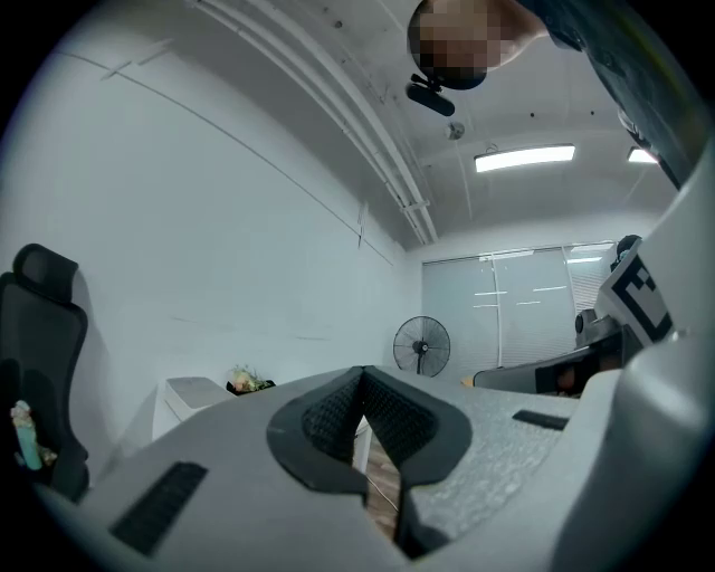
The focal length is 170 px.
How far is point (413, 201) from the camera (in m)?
2.051
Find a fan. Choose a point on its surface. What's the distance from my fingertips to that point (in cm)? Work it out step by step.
Where the fingertips would meet: at (370, 361), depth ≈ 11.0 cm
Fan: at (420, 349), depth ≈ 206.1 cm
Ahead = object depth - fingertip depth = 206.1 - 11.0 = 195.1 cm
Right of the fingertips ≈ 80.3 cm
Down from the fingertips ≈ 80.1 cm
Distance = sqrt(ahead^2 + right^2 + down^2) = sqrt(195.1^2 + 80.3^2 + 80.1^2) = 225.7 cm
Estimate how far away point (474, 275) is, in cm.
230.0
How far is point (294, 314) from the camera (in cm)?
110.4
